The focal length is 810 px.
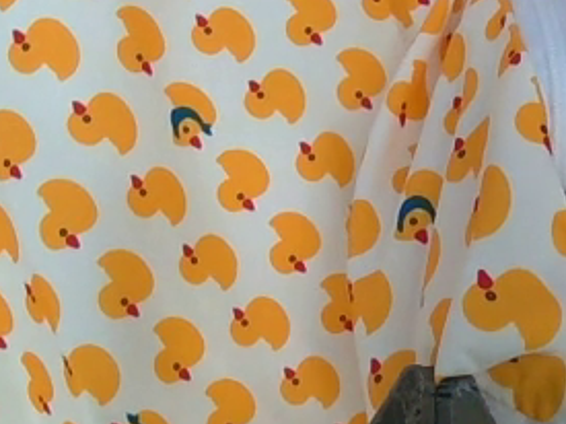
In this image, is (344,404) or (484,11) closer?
(484,11)

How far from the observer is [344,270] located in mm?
218

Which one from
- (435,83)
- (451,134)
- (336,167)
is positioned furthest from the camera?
(336,167)

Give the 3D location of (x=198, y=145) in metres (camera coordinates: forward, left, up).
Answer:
(0.227, 0.022, 0.018)

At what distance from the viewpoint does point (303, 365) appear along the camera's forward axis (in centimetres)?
21.5

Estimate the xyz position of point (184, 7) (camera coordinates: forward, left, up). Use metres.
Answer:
(0.232, 0.026, 0.055)

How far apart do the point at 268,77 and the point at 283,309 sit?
64 mm

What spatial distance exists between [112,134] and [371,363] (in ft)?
0.300

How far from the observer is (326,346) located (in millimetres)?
215

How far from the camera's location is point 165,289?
8.70 inches

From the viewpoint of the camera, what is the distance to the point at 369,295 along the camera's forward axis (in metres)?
0.190

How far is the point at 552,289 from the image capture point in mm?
131

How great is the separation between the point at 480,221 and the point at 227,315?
0.330 ft

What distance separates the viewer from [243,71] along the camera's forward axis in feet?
0.757

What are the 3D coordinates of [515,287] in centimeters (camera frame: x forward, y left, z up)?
(13.1, -3.9, -1.3)

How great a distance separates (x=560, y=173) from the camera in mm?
150

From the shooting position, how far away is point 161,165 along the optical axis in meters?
0.224

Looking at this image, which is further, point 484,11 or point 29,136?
point 29,136

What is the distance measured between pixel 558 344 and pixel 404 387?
0.027m

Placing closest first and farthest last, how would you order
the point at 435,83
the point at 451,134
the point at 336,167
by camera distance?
1. the point at 451,134
2. the point at 435,83
3. the point at 336,167

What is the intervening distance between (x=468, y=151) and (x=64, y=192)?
110 mm

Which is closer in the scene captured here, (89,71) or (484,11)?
(484,11)

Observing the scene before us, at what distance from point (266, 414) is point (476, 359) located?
98 millimetres
